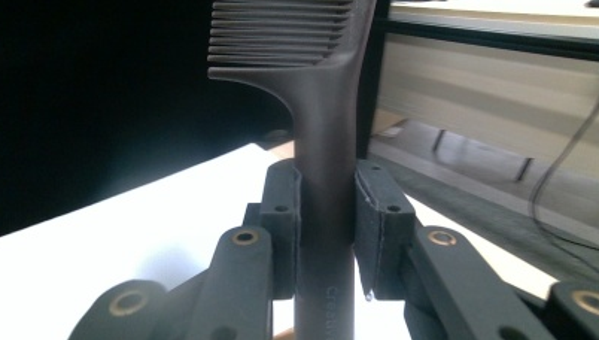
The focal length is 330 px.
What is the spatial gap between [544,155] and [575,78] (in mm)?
291

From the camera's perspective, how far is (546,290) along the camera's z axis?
0.307 meters

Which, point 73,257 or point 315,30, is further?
point 73,257

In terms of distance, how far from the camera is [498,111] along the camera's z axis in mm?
1263

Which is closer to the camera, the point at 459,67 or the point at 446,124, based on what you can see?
the point at 459,67

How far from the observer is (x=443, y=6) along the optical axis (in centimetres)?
130.9

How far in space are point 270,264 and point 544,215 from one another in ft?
5.381

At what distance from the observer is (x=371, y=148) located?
193.7cm

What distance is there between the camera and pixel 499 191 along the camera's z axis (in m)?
1.499

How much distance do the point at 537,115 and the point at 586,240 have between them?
0.512m

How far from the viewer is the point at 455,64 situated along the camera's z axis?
1329 millimetres

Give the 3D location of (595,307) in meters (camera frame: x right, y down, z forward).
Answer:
(0.048, 0.023, 0.054)

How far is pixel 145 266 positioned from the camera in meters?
0.335

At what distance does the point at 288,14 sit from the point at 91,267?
1.202 ft

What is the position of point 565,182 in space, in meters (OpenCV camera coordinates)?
(1.210, 0.058, 1.480)

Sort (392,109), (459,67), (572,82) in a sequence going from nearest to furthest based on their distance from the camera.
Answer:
(572,82) → (459,67) → (392,109)

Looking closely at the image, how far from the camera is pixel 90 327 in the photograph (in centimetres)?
5.0

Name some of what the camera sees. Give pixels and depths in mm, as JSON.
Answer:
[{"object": "comb", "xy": [292, 33], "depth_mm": 79}]
